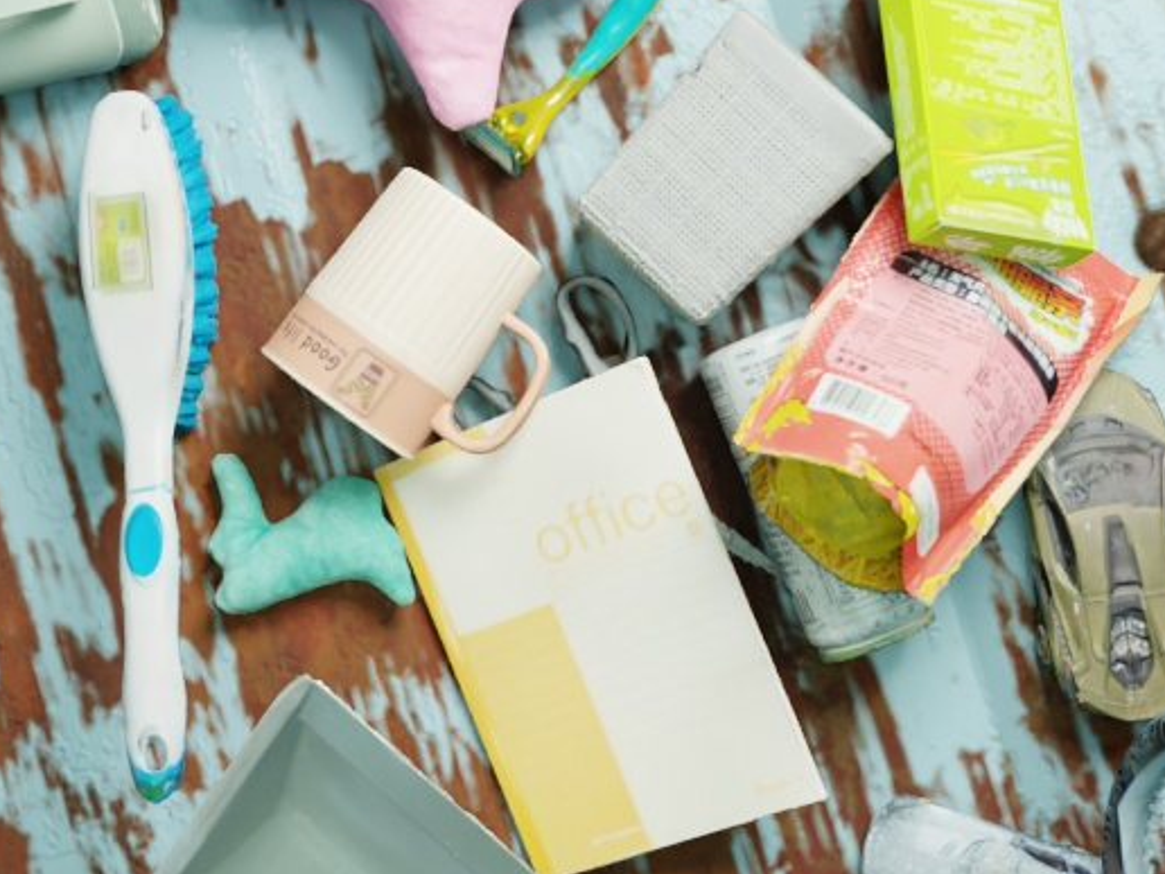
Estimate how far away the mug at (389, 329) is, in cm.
92.5
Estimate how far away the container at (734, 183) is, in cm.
91.9
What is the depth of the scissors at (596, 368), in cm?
93.6
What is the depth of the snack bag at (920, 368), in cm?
89.2
